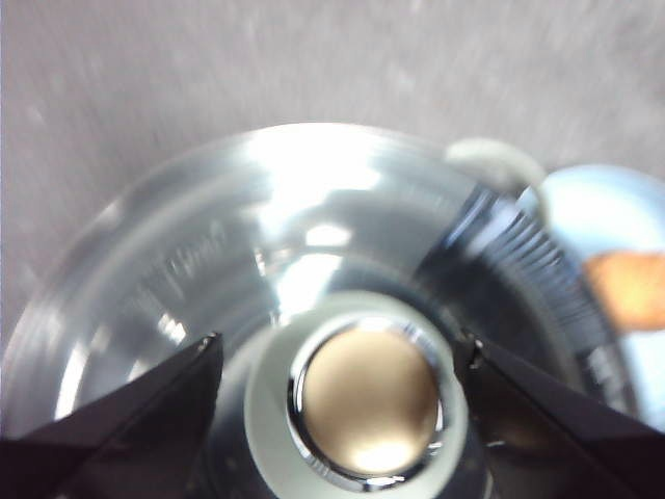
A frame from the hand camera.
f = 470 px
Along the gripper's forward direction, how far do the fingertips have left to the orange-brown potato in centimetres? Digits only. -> 16.4
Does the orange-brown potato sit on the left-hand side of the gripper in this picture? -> no
